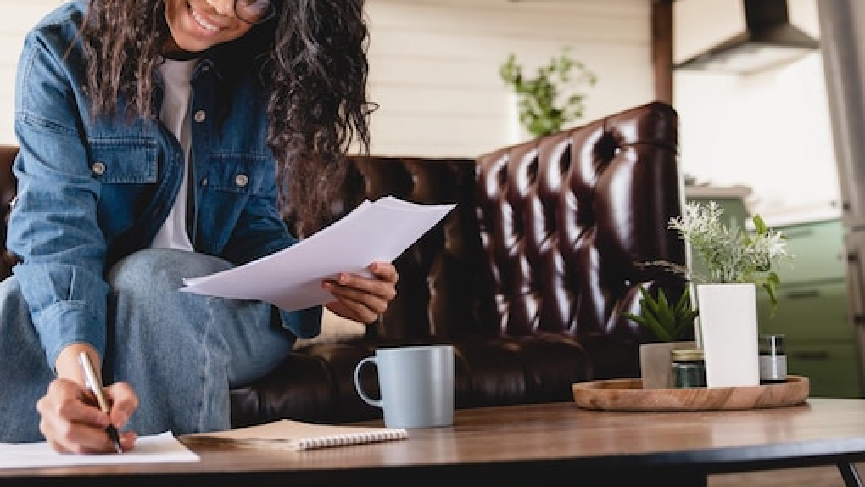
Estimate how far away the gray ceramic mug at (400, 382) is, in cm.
124.5
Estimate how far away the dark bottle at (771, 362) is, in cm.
156.0
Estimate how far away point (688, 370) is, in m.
1.543
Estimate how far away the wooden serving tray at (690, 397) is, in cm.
144.1
